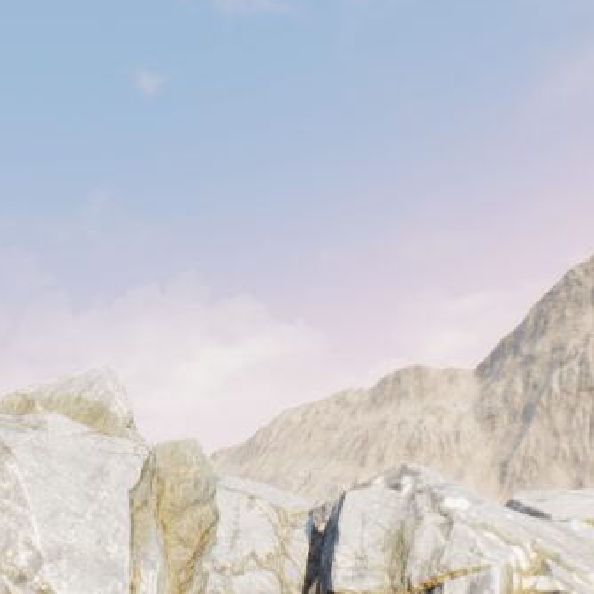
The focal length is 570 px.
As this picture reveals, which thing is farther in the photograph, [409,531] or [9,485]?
[409,531]

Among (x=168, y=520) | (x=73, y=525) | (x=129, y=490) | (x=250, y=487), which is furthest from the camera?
(x=250, y=487)

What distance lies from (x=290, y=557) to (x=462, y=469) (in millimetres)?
73295

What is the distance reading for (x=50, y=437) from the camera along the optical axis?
14.3 m

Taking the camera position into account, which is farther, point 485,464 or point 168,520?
point 485,464

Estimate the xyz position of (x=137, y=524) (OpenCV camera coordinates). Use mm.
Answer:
(-4190, 5760, 14288)

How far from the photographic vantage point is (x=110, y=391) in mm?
17585

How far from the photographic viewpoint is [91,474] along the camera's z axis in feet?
46.1

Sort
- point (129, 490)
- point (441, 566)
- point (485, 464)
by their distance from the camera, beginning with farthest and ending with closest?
point (485, 464) → point (129, 490) → point (441, 566)

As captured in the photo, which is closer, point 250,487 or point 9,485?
point 9,485

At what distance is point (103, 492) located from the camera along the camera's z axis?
13.8 meters

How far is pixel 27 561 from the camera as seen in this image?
11053mm

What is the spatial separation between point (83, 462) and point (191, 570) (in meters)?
3.74

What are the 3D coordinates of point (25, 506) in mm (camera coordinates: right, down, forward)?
(-6028, 4608, 11889)

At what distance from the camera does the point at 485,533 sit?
48.1ft

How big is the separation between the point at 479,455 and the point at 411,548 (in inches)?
3005

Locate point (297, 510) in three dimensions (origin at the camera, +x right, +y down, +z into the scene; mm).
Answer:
(-199, 6445, 17980)

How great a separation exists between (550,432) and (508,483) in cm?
849

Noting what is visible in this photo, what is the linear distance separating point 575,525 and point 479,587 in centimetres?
438

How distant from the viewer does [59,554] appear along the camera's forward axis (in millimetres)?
11387

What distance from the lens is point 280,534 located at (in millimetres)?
16505

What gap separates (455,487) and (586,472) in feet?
192

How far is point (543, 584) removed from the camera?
1346 cm
